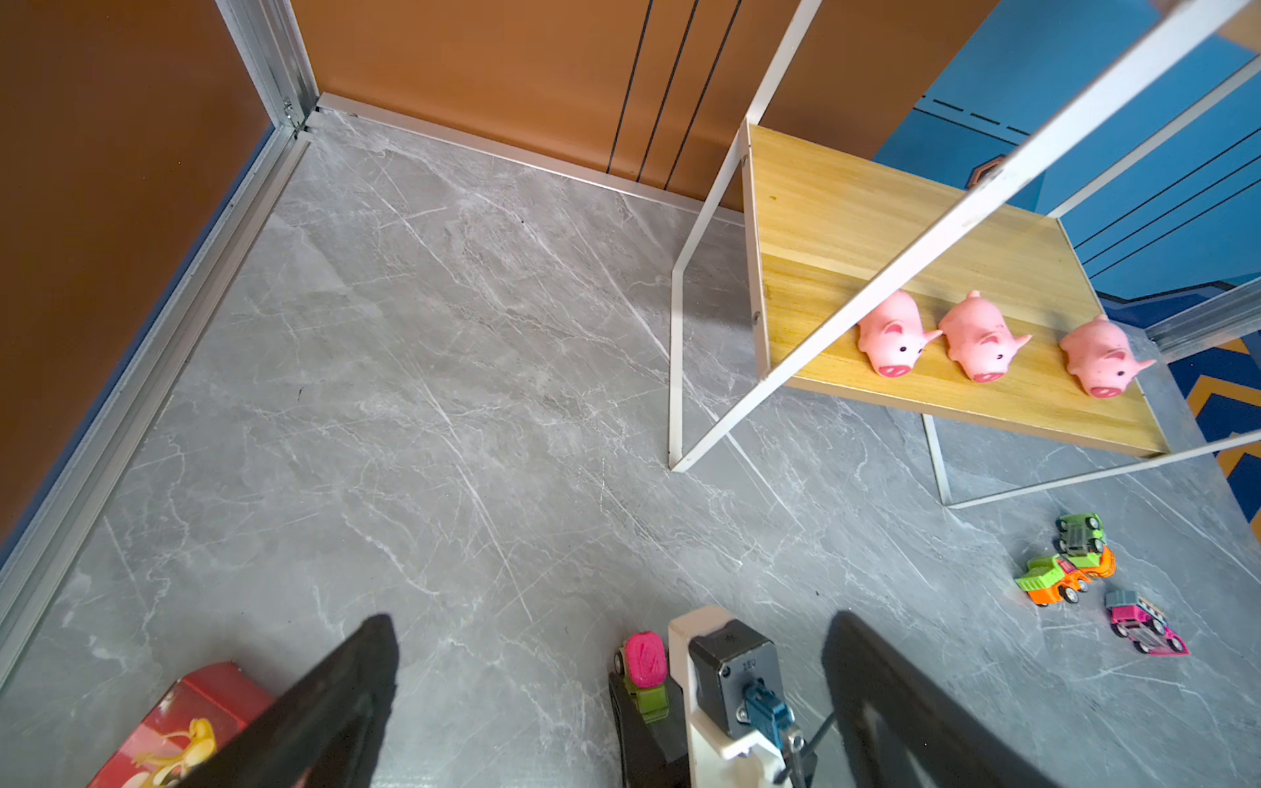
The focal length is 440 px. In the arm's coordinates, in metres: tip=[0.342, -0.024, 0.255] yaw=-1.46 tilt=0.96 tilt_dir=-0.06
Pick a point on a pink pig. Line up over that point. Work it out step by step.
Pink pig: at (1105, 365)
Going straight down, the gripper lands at: (525, 634)
Error right in the picture ≈ 0.335 m
Error up in the picture ≈ 0.139 m
Picture right, in the arm's axes = (cos(yaw), sin(yaw)) = (cos(-1.46), sin(-1.46)) = (0.111, -0.994)
Picture up, in the arm's axes = (-sin(yaw), cos(yaw)) = (0.994, 0.111)
Move = error right × picture right + error up × picture up = 0.335 × (0.111, -0.994) + 0.139 × (0.994, 0.111) = (0.175, -0.318) m
New position = tip + move = (0.342, -0.024) + (0.175, -0.318) = (0.517, -0.342) m
Length of the move = √(0.175² + (-0.318)²) = 0.363 m
Lined up before moving (within 0.02 m)? 0.363 ≥ 0.02, so no
